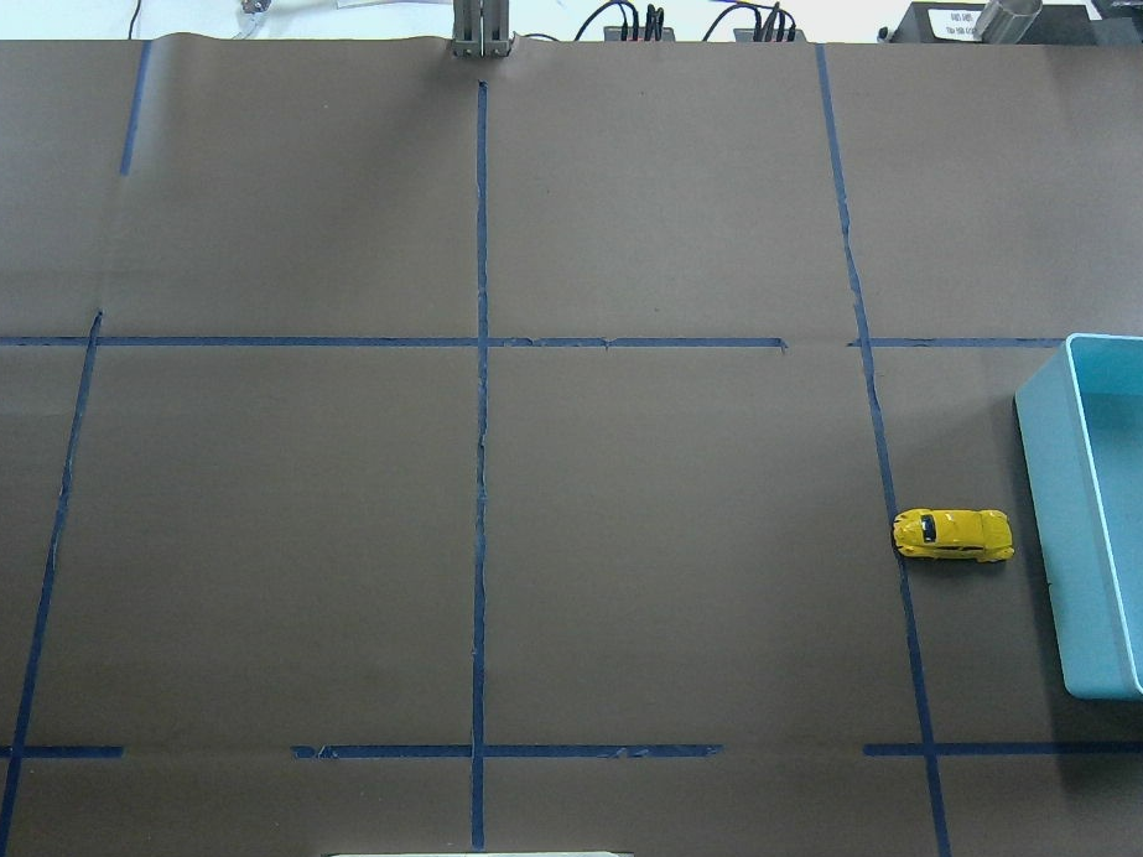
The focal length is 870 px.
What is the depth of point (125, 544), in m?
0.82
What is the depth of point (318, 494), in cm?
84.1
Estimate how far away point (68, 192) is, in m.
0.96
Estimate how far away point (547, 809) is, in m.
0.74
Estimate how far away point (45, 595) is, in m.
0.80
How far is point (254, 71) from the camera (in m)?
1.02
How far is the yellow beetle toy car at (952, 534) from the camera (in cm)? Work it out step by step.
Edge pixels: (894, 534), (1011, 534)
Actual size: about 10.9 cm
Apparent size = 1011 - 894 = 117 px
Depth = focal length * actual size / apparent size = 870 * 10.9 / 117 = 81.1 cm
